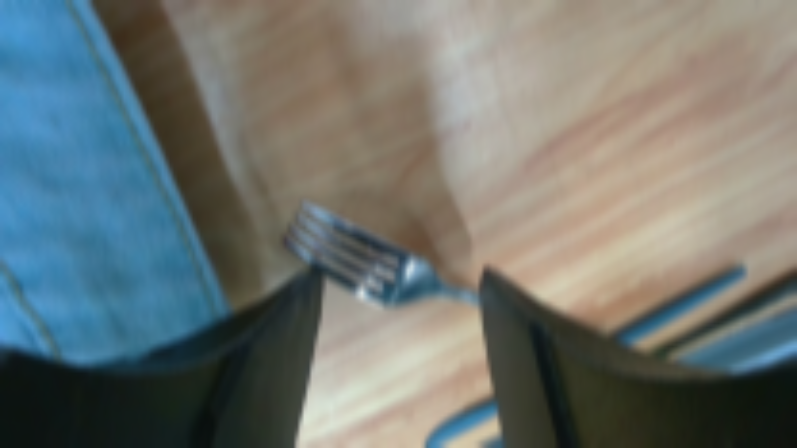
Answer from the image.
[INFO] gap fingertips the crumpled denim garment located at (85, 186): 97mm
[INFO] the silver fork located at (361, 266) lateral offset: left 16mm
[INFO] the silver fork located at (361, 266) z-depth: 152mm
